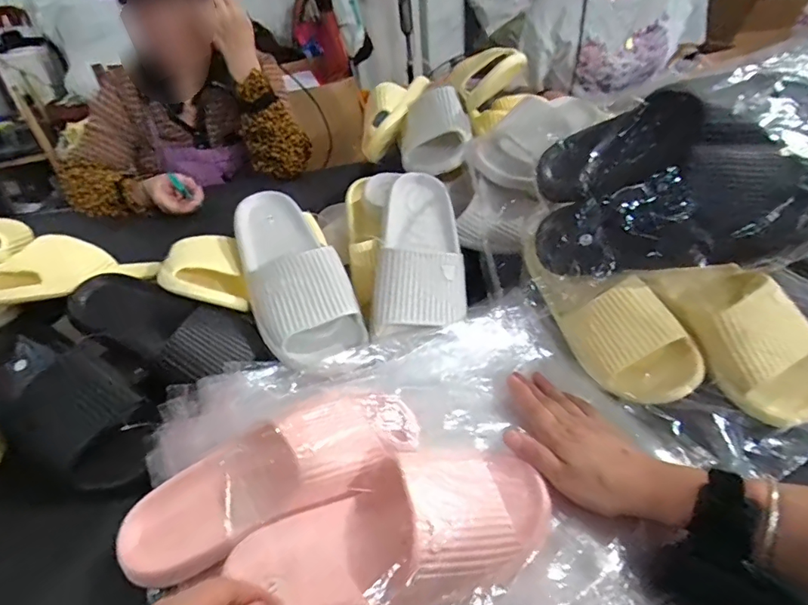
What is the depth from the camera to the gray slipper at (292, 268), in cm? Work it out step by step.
Edge pixels: (263, 191), (323, 359)
True size across the view ~ 21.0 cm
Size in pixels = sqrt((323 - 263)**2 + (359 - 191)**2) = 178 px
Focal length ~ 490 px
Distance from the camera = focal length * true size / size in pixels = 490 * 21.0 / 178 = 57.8 cm
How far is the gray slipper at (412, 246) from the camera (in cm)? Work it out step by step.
Edge pixels: (418, 173), (418, 328)
True size across the view ~ 18.7 cm
Size in pixels = 328 - 173 = 155 px
Distance from the camera = focal length * true size / size in pixels = 490 * 18.7 / 155 = 59.1 cm
